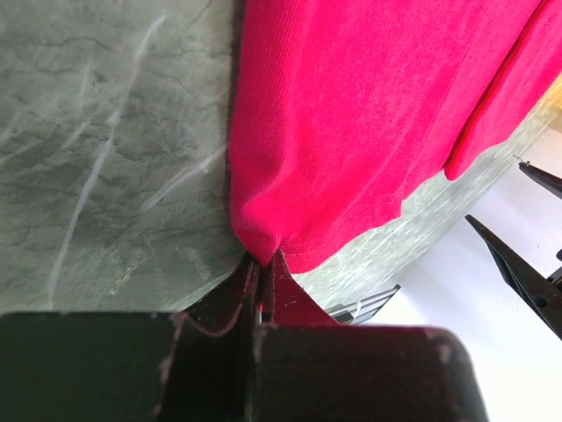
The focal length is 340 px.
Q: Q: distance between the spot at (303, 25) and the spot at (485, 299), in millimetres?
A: 538 millimetres
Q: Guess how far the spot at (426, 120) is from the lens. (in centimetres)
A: 16.0 centimetres
